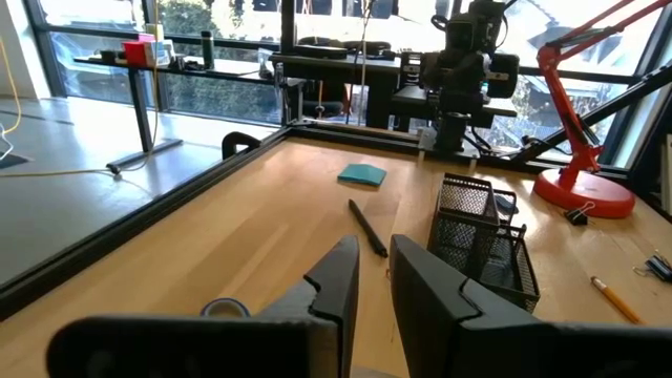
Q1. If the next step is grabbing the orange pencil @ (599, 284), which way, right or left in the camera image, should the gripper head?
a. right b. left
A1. a.

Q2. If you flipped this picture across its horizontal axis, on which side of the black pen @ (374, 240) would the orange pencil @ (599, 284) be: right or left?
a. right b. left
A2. a.

